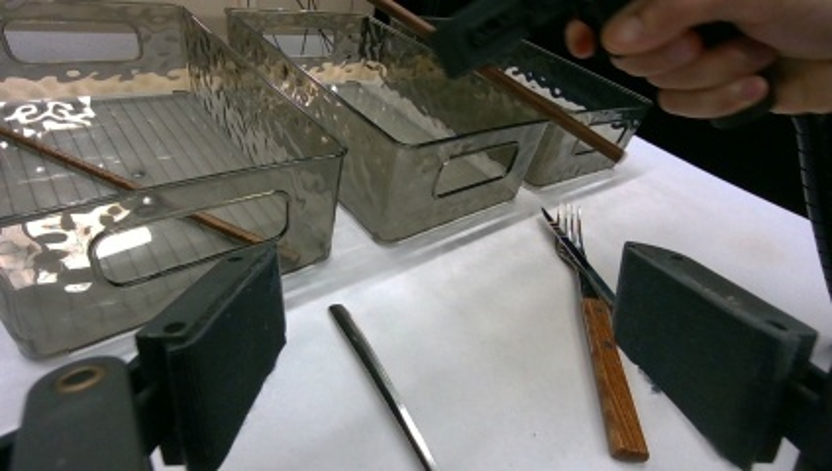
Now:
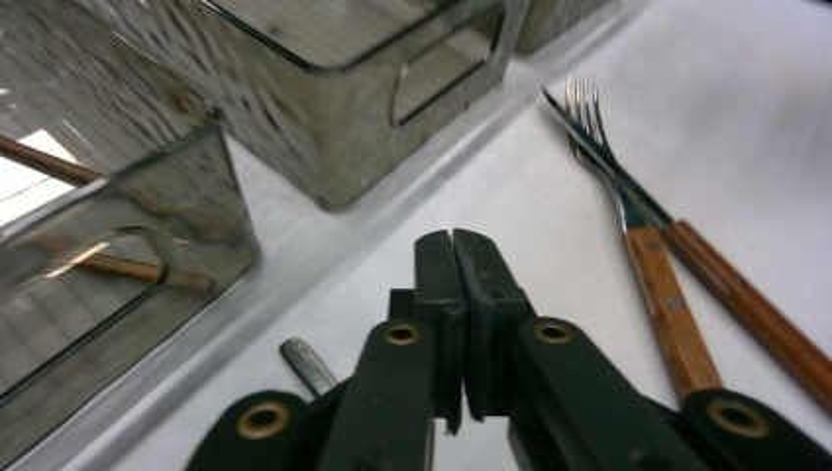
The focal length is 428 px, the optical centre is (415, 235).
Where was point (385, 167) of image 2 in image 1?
[422, 225]
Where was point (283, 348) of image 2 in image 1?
[333, 307]
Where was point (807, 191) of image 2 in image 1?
hidden
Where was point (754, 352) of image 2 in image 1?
[667, 398]
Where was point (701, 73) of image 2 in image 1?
[667, 225]
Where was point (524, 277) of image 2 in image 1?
[504, 312]
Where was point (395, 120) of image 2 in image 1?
[436, 193]
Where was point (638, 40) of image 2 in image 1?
[622, 196]
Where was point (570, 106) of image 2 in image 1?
[559, 219]
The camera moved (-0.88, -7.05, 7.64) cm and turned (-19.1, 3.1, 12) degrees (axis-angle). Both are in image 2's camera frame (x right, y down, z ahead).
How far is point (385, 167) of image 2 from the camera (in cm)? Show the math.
In image 1: (422, 225)
Lens distortion: small
Corrected for the turn = (422, 225) rotated by (19.1, -3.1, -12) degrees = (380, 78)
Disparity in y = 78 − 167 = -89 px
Pixels from centre = 78 − 235 = -157 px
Depth = (focal length × move down − pixels from centre × move ahead) / disparity = (428 × (-7.05) − (-157) × 7.64) / (-89) = (-3017.4 − (-1199.48)) / (-89) = -1817.92 / (-89) = 20.4 cm
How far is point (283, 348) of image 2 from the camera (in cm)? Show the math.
In image 1: (333, 307)
Lens distortion: small
Corrected for the turn = (333, 307) rotated by (19.1, -3.1, -12) degrees = (311, 182)
Disparity in y = 182 − 348 = -166 px
Pixels from centre = 182 − 235 = -53 px
Depth = (focal length × move down − pixels from centre × move ahead) / disparity = (428 × (-7.05) − (-53) × 7.64) / (-166) = (-3017.4 − (-404.92)) / (-166) = -2612.48 / (-166) = 15.7 cm
